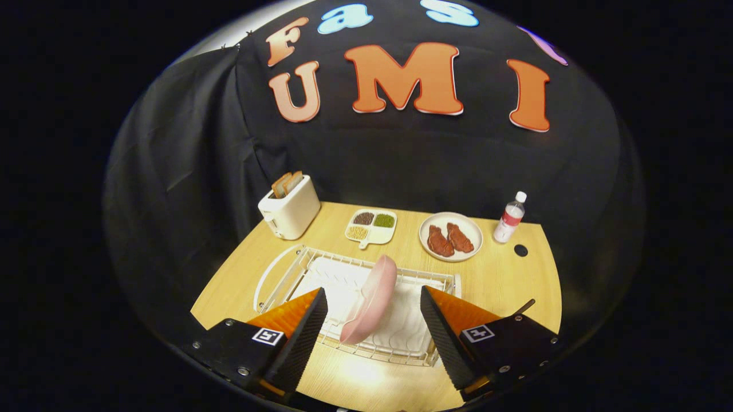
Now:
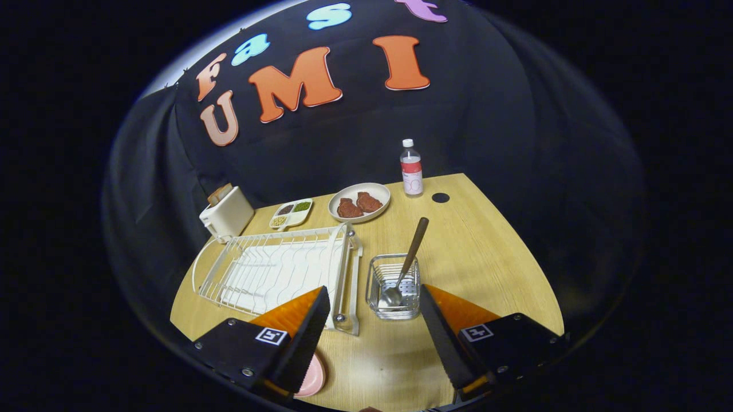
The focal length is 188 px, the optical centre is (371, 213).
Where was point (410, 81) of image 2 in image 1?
[533, 120]
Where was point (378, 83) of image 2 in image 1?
[502, 110]
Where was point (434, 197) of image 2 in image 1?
[516, 248]
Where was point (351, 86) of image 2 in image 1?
[471, 103]
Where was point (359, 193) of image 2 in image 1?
[450, 225]
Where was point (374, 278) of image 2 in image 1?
hidden
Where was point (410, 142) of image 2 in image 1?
[522, 196]
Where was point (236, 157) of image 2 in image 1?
[308, 138]
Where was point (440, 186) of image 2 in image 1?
[522, 236]
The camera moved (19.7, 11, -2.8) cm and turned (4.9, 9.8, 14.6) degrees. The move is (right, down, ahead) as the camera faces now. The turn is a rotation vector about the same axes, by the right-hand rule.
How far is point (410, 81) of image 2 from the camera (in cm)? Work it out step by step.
Same point in image 1: (533, 120)
Lens distortion: too large to triangulate
Estimated depth ≈ 45.6 cm
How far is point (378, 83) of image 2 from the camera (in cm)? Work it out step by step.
Same point in image 1: (502, 110)
Lens distortion: too large to triangulate
Estimated depth ≈ 47.1 cm
